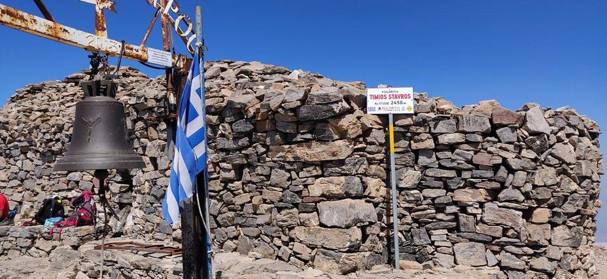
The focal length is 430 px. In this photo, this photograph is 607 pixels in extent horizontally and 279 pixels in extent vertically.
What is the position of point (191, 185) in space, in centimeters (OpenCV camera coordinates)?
(-101, 41, 387)

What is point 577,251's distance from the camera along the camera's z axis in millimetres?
6090

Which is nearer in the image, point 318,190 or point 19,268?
point 318,190

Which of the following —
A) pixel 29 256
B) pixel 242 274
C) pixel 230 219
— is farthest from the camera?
pixel 29 256

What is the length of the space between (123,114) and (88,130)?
11.8 inches

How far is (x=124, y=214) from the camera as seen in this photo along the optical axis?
8.30 m

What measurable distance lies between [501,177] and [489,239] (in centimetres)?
85

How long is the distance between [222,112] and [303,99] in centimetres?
154

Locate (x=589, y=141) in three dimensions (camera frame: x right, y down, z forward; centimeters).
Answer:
(438, 3, 654)

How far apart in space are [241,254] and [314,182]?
169cm

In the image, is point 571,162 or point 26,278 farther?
point 26,278

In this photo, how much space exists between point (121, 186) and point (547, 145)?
734 centimetres

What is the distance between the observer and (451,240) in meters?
5.97

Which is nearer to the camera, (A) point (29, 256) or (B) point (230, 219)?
(B) point (230, 219)

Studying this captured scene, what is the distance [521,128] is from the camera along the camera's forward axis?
5961 mm

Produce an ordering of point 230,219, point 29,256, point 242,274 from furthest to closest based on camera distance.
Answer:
point 29,256
point 230,219
point 242,274

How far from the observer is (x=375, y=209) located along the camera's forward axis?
5.71 m

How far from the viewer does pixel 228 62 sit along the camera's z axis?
8.80 m

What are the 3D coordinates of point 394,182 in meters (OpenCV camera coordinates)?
(1.24, 0.58, 5.80)

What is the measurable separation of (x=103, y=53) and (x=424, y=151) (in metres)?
4.26

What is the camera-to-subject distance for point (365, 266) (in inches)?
217

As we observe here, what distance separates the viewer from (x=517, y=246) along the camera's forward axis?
5.80 metres

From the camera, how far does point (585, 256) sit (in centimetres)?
632
